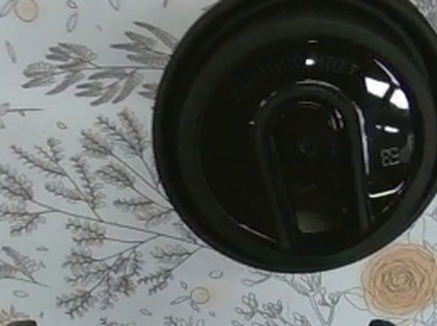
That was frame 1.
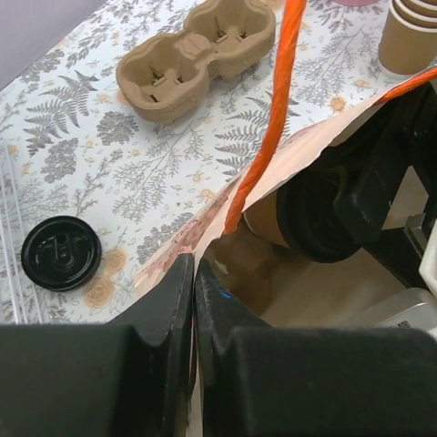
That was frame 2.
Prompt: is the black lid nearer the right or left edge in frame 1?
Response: right

